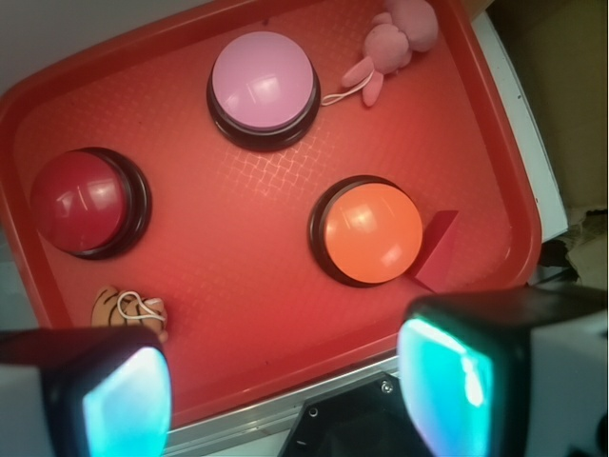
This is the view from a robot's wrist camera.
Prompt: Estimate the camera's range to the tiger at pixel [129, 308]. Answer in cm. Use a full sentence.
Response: The distance from the camera to the tiger at pixel [129, 308] is 21.9 cm.

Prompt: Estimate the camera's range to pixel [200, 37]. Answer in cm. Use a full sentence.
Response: The distance from the camera to pixel [200, 37] is 24.6 cm.

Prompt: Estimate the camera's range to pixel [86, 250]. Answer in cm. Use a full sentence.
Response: The distance from the camera to pixel [86, 250] is 22.1 cm.

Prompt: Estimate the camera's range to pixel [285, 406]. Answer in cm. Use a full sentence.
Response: The distance from the camera to pixel [285, 406] is 25.8 cm.

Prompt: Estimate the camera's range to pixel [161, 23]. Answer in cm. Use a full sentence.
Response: The distance from the camera to pixel [161, 23] is 23.3 cm.

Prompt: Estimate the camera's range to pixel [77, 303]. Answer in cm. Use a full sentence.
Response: The distance from the camera to pixel [77, 303] is 24.8 cm.

